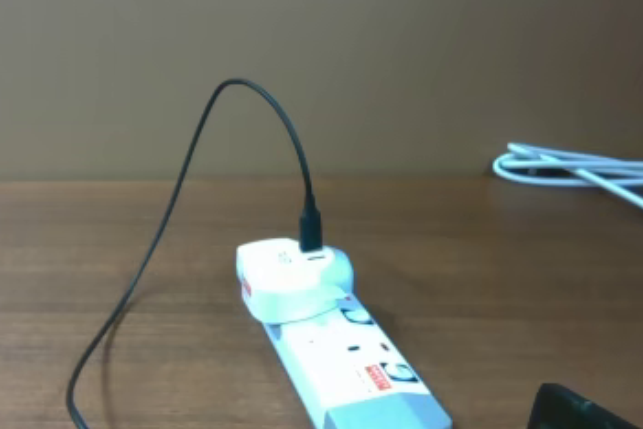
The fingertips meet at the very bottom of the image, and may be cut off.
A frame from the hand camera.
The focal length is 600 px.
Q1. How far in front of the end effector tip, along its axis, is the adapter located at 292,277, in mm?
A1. around 238 millimeters

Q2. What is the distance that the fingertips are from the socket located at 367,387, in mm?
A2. around 246 millimeters

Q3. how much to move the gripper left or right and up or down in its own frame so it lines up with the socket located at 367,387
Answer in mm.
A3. 67 millimeters to the right, 157 millimeters down

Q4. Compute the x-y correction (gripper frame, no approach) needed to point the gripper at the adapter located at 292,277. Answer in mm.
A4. 29 millimeters to the right, 127 millimeters down

